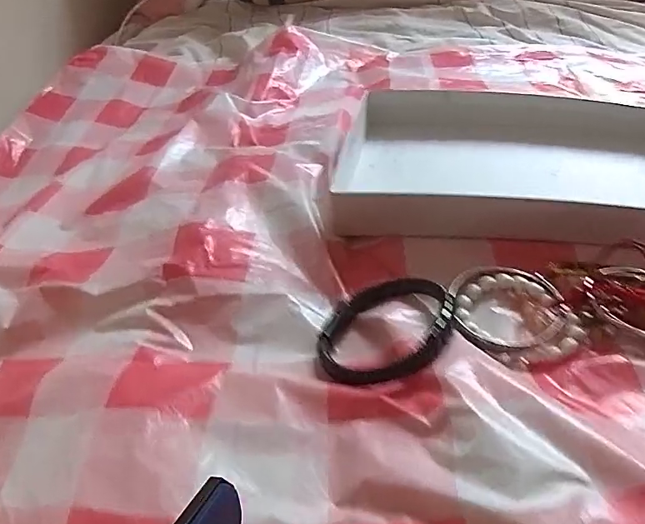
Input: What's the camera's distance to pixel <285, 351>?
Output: The camera is separated from pixel <285, 351> by 11.1 inches.
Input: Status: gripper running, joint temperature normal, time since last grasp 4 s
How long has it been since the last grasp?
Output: It has been 4 seconds since the last grasp.
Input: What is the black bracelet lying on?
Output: A red and white checked plastic sheet
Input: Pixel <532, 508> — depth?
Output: From where the picture was taken, pixel <532, 508> is about 6.5 inches away.
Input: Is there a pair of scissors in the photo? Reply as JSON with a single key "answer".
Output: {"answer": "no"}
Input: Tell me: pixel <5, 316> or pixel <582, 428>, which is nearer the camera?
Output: In this photo, of pixel <5, 316> and pixel <582, 428>, the one closer to the camera is pixel <582, 428>.
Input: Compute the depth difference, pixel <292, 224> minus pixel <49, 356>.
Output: With pixel <49, 356> set to zero depth, pixel <292, 224> sits at 2.8 inches.
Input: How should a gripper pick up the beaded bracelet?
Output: Gently, without pulling on the beads
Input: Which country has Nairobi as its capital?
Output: Kenya
